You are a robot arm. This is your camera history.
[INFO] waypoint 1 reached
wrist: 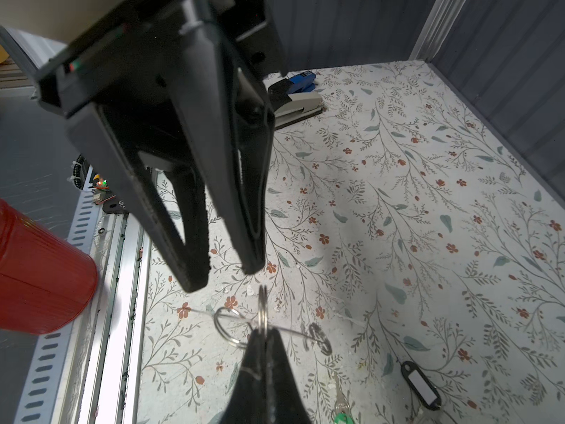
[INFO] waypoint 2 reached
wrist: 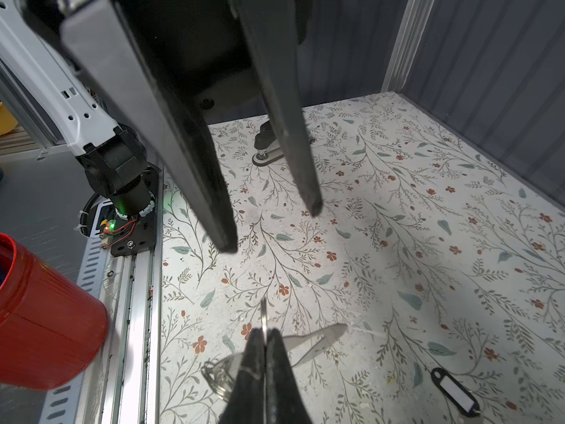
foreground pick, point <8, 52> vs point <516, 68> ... point <8, 52>
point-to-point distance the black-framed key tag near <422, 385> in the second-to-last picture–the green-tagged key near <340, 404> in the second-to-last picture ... 10.0 cm
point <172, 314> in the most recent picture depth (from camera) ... 33.2 cm
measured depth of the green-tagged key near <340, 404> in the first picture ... 28.4 cm
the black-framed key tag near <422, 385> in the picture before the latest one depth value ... 29.8 cm
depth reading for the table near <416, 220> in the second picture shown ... 44.8 cm
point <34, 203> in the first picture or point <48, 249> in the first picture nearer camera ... point <48, 249> in the first picture
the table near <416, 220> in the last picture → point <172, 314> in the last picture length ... 43.3 cm
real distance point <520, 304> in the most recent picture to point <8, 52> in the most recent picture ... 71.2 cm
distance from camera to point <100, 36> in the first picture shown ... 8.1 cm
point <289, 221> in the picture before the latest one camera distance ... 40.0 cm
